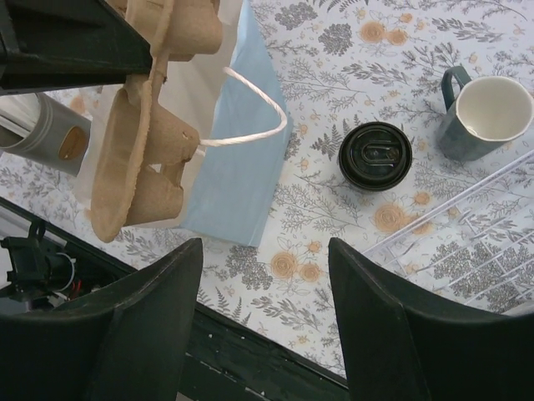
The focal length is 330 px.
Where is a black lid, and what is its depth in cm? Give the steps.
Position in the image: (375, 150)
Edge pixels: (339, 156), (411, 156)
Span in pixels = 411 - 339 = 72 px
Actual span ≈ 8.8 cm
Depth = focal length · actual span / span in pixels = 330 · 8.8 / 72 = 40.3 cm
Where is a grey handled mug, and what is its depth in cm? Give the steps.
Position in the image: (490, 113)
Edge pixels: (483, 155), (489, 77)
Span in pixels = √((489 - 483)² + (155 - 77)²) = 78 px
Actual span ≈ 9.2 cm
Depth = focal length · actual span / span in pixels = 330 · 9.2 / 78 = 38.9 cm
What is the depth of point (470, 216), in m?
0.46
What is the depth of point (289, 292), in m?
0.49
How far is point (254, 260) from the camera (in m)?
0.52
